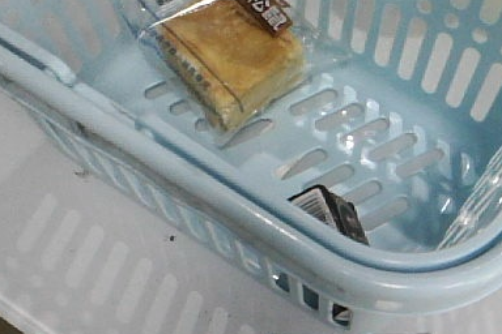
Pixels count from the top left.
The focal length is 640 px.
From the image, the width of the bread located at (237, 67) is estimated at 6.1 centimeters.
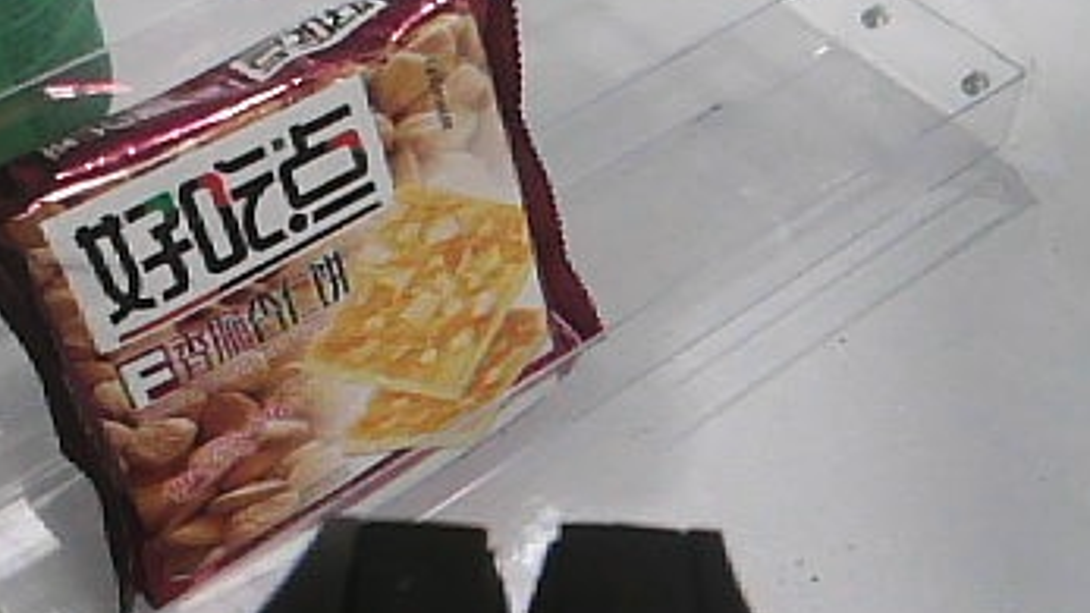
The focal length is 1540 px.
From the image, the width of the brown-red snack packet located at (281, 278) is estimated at 13.7 centimeters.
